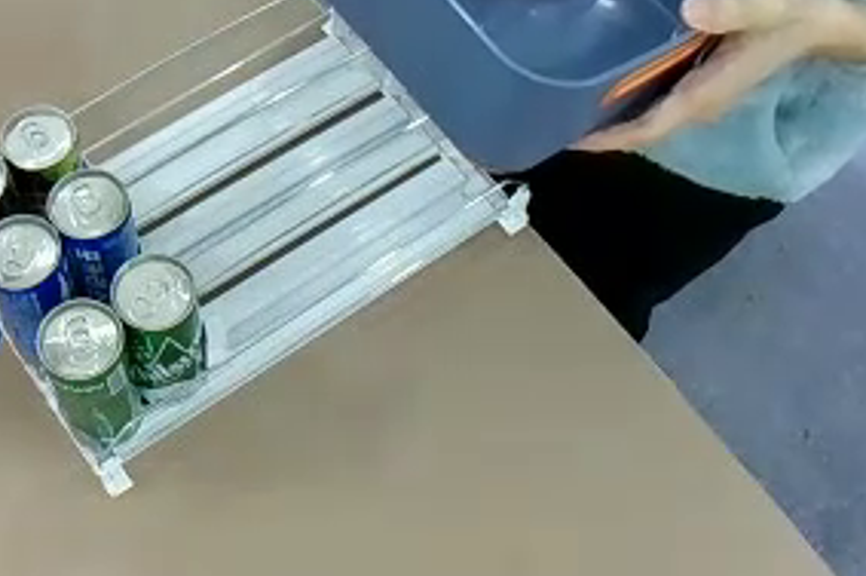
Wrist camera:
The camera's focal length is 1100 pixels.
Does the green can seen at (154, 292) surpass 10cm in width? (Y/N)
N

